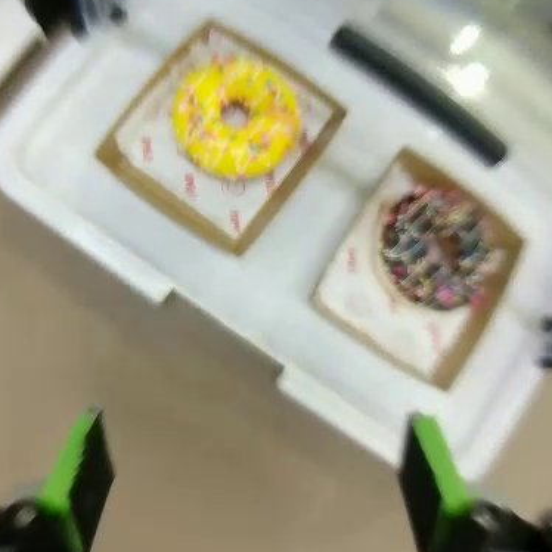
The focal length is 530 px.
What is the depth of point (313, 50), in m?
0.40
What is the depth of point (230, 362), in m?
0.39
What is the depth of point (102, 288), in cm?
38.5
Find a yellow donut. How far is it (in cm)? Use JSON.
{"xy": [229, 151], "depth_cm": 36.0}
